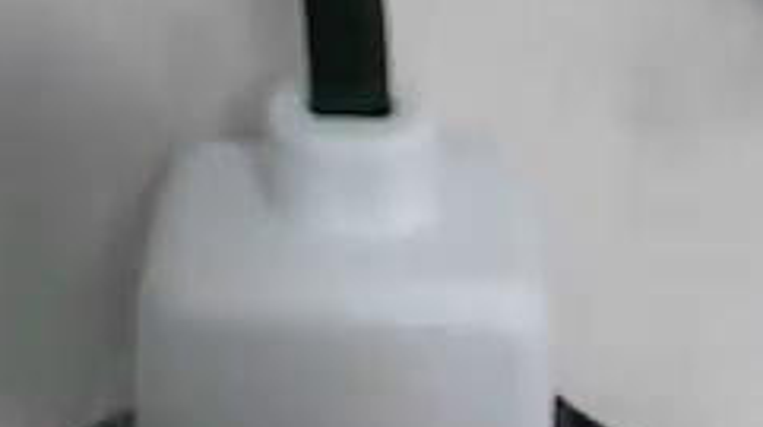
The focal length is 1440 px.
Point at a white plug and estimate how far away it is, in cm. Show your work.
Pixel: (346, 384)
Edges: (137, 412), (552, 412)
Size in the image = 552 - 137 = 415 px
Actual size ≈ 2.9 cm
Distance = focal length × actual size / size in the image = 1440 × 2.9 / 415 = 10.1 cm
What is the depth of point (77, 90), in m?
0.10
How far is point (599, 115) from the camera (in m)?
0.10
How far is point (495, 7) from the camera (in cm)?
9.5
